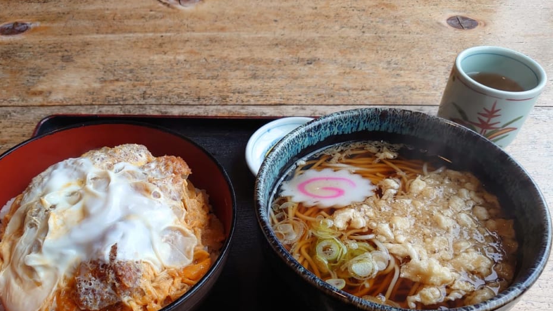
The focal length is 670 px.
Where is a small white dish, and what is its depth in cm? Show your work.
Pixel: (269, 139)
Endpoints: (246, 160), (298, 116)
Size in pixels = √((298 - 246)² + (160 - 116)²) = 68 px
Real size ≈ 5.1 cm
Distance from the camera = focal length × real size / size in pixels = 670 × 5.1 / 68 = 50.2 cm
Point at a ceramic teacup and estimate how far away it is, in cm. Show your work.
Pixel: (492, 91)
Endpoints: (438, 113), (543, 71)
Size in pixels = √((543 - 438)² + (113 - 71)²) = 113 px
Real size ≈ 8.2 cm
Distance from the camera = focal length × real size / size in pixels = 670 × 8.2 / 113 = 48.6 cm
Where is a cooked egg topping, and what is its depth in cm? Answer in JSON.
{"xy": [86, 228], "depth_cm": 38.3}
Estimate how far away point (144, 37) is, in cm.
63.3
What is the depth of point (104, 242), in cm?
37.6
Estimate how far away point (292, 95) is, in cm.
56.5
